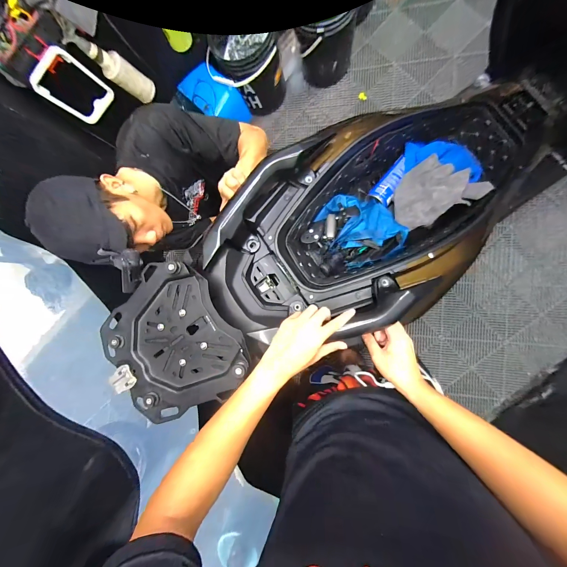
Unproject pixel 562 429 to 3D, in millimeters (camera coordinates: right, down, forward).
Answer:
(1240, 647, 1083)

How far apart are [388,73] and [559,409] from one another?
1.85 m

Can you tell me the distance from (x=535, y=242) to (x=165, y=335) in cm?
165.7

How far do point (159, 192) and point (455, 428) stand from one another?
821mm

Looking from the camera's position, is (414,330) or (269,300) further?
(414,330)

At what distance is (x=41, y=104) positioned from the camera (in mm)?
858

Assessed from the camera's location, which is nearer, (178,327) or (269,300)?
(178,327)

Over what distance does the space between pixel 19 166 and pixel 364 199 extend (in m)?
1.12

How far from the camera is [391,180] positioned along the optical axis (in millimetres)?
683

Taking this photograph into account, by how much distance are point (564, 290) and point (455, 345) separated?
1.800ft

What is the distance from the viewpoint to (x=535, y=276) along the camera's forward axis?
1.18 metres

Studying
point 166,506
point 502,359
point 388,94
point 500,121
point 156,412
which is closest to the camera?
point 166,506

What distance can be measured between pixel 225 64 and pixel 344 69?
27.33 inches

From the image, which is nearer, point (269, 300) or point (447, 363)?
point (269, 300)

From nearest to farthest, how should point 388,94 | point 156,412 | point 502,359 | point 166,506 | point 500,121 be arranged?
point 166,506 < point 156,412 < point 500,121 < point 502,359 < point 388,94

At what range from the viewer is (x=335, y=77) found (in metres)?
1.35

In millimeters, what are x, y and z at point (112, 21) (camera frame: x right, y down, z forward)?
(-553, -849, 788)

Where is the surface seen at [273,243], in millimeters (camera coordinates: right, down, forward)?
(-23, -90, 544)

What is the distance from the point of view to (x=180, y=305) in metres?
0.47

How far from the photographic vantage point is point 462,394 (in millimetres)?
1231

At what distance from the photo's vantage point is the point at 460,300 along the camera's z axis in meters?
1.23

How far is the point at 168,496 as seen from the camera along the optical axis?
30.6 cm

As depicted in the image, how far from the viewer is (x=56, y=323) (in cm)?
177.9
